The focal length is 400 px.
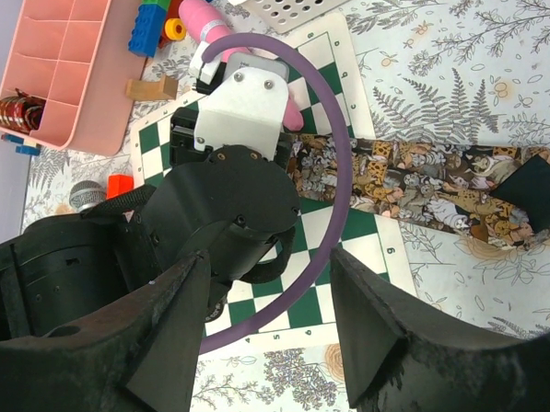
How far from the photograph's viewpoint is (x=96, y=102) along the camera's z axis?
1.711ft

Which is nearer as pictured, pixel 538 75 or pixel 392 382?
pixel 392 382

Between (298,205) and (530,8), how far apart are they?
0.933 feet

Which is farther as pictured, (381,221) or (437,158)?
(381,221)

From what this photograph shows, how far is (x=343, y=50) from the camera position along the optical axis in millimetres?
415

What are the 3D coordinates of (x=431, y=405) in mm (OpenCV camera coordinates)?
(24, 31, 61)

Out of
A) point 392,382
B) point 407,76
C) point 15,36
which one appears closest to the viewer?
point 392,382

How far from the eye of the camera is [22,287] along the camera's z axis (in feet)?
0.630

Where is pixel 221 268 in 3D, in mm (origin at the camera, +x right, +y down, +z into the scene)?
(-29, 33, 214)

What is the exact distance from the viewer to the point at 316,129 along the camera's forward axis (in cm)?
42.0

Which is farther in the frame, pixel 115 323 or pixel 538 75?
pixel 538 75

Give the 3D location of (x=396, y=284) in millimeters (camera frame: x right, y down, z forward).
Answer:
(109, 71, 357)

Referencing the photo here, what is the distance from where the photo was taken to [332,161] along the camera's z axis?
0.389 m

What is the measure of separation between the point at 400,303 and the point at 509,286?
0.903 ft

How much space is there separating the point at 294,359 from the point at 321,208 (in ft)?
0.508

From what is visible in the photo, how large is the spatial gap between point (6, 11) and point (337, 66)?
27.98 inches

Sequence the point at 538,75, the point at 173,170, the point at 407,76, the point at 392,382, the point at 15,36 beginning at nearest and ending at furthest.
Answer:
the point at 392,382, the point at 173,170, the point at 538,75, the point at 407,76, the point at 15,36

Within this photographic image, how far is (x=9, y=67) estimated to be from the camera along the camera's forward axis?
2.031ft

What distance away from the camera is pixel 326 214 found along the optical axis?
1.315 ft

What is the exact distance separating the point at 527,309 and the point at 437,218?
96 mm

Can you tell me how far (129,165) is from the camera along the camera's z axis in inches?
22.33

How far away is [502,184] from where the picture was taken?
0.317m

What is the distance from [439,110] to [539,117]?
0.076m
